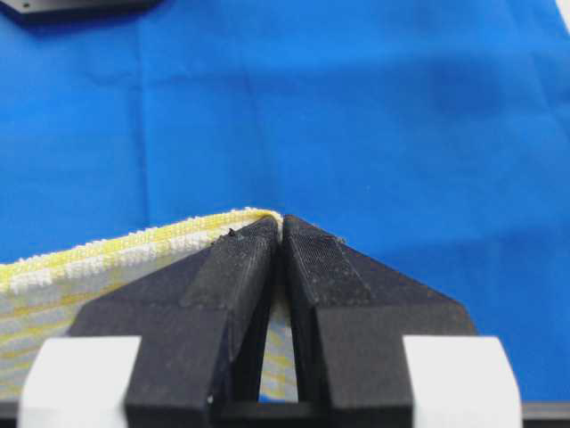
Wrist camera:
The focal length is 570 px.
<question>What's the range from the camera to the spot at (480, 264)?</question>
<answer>30.8 cm or so.</answer>
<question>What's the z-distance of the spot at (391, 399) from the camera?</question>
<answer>Roughly 7.5 cm.</answer>
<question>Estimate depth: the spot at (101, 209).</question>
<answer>Maybe 32.8 cm.</answer>
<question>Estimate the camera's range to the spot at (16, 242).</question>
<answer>About 31.6 cm from the camera.</answer>
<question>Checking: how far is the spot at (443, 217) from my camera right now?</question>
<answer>The camera is 32.3 cm from the spot at (443, 217).</answer>
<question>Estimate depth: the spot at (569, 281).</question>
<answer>30.1 cm from the camera.</answer>
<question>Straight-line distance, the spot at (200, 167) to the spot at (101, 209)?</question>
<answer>Roughly 6.3 cm.</answer>
